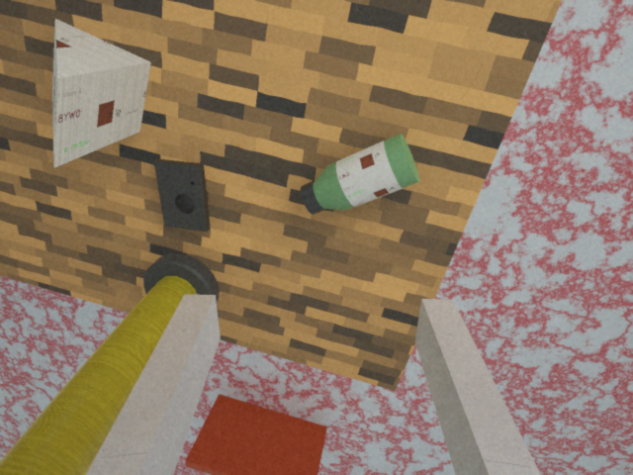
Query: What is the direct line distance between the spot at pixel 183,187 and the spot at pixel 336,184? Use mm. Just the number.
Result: 173
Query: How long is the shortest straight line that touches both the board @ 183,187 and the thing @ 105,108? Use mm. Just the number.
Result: 32
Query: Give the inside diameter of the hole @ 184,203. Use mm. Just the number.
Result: 23
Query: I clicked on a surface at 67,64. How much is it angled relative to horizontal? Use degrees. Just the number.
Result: 90
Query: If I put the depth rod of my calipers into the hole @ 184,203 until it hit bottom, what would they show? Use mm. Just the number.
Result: 8
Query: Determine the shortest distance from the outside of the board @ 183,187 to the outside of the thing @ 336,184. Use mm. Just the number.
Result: 109
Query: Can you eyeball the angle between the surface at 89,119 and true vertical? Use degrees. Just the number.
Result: 0
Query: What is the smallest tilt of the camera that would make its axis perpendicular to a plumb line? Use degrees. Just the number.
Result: 60
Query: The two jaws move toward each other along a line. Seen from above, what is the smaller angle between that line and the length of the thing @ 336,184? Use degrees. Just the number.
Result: 28
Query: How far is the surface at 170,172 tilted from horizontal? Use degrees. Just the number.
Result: 0
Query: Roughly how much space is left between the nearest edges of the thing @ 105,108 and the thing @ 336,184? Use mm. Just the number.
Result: 176
